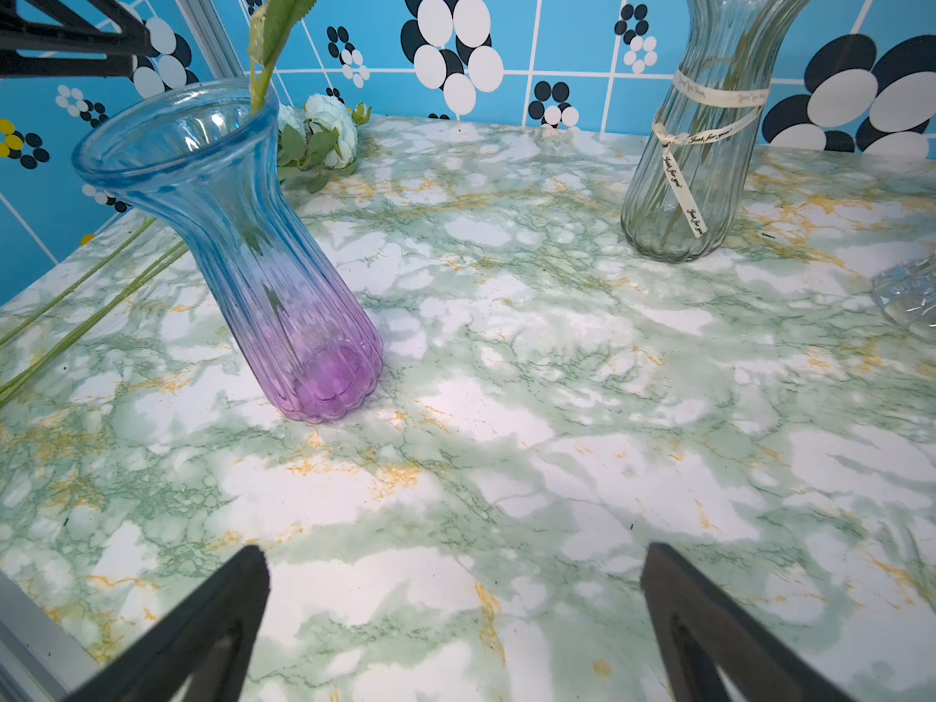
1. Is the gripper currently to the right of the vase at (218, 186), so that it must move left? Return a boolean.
True
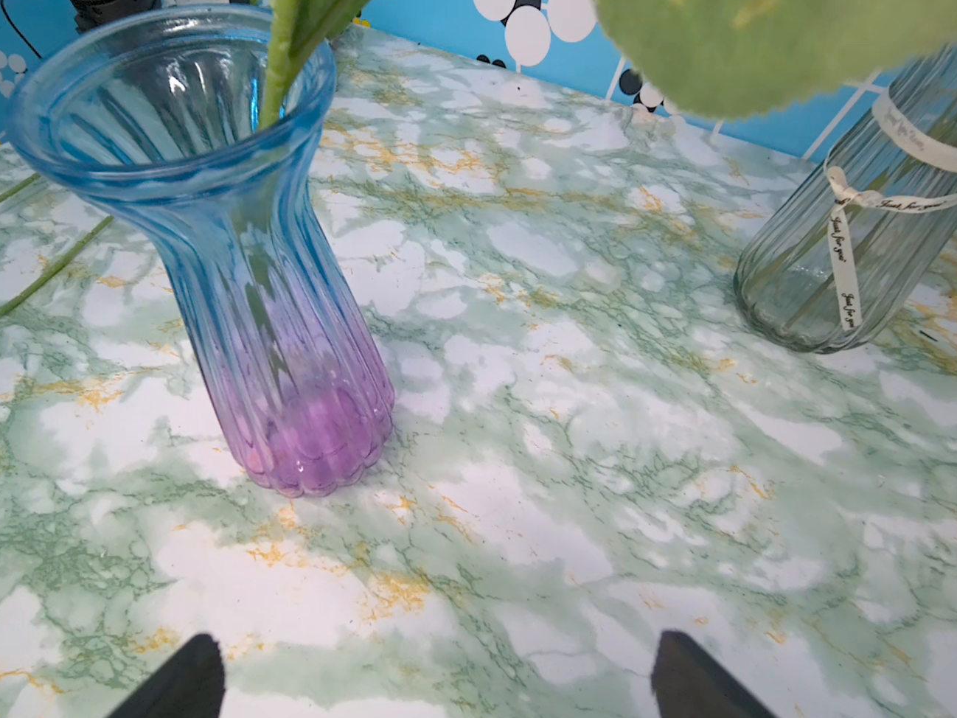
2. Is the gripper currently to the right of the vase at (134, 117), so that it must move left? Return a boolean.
True
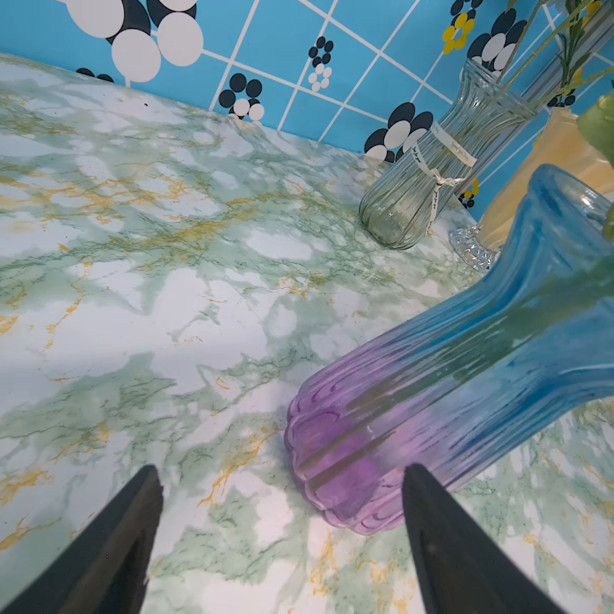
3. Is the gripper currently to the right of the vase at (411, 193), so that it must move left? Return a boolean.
False
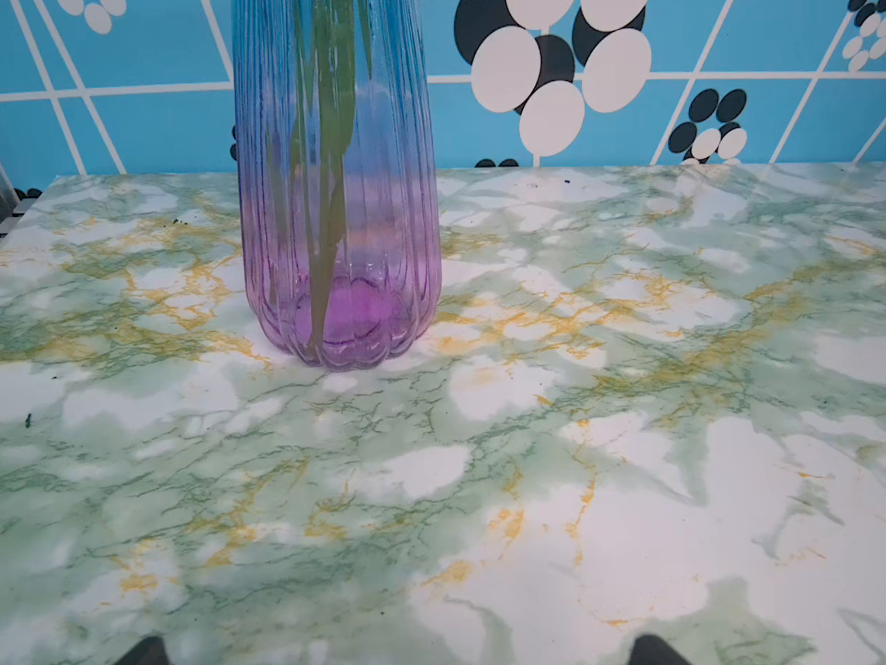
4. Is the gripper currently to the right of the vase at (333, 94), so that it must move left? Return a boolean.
True
